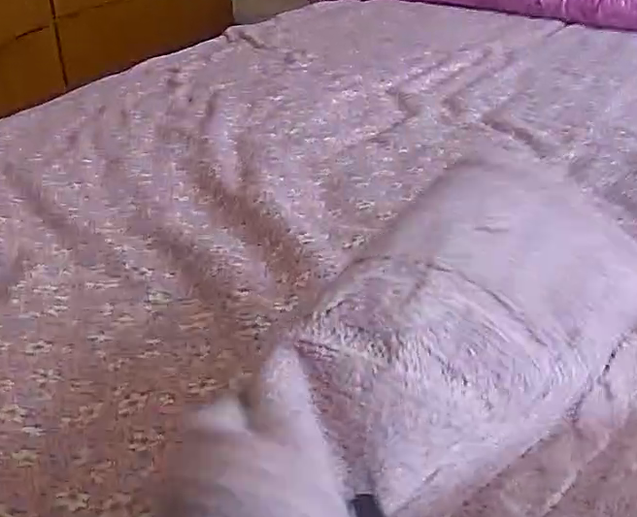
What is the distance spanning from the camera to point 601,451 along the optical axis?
0.195 metres

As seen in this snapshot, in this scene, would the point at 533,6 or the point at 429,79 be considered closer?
the point at 429,79

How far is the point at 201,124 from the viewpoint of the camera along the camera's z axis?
0.609 metres

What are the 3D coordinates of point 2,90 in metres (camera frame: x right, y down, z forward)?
(-0.914, -0.515, 1.975)

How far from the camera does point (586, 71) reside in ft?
2.537

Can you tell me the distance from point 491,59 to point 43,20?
5.466 ft

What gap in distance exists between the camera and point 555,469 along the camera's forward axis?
18.8 cm

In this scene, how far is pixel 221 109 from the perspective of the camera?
0.659m

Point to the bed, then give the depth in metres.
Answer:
(81, 242), 0.413 metres

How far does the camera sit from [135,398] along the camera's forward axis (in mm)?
280

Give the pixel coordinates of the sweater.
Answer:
(519, 318)

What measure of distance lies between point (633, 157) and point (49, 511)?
46.6cm

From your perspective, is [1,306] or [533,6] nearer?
[1,306]

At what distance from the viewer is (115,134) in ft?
2.021

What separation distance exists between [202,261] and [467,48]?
63.4cm

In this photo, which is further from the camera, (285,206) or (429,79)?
(429,79)

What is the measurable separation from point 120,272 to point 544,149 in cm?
32.8

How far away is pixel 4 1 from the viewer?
1905 millimetres

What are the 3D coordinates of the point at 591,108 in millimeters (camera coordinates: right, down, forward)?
(253, -144, 638)
